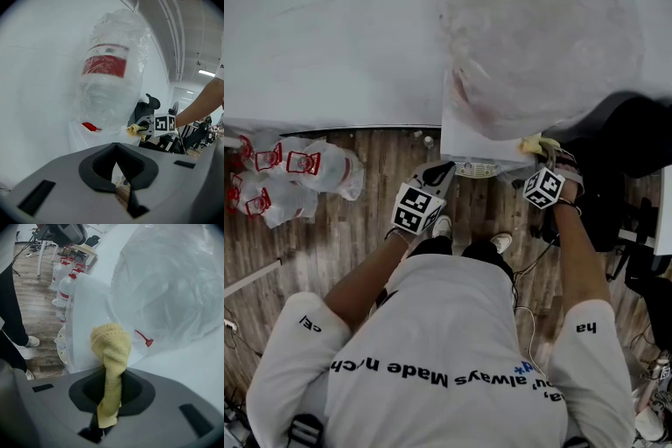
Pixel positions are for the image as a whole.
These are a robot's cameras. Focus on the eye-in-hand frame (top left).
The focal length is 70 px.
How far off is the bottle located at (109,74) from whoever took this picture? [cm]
14.8

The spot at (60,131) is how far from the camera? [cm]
28.8

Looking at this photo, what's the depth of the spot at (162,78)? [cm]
132.4

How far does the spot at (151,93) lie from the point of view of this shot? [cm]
96.3

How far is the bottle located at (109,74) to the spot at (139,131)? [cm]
28.9

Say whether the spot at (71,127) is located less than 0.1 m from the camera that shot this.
no

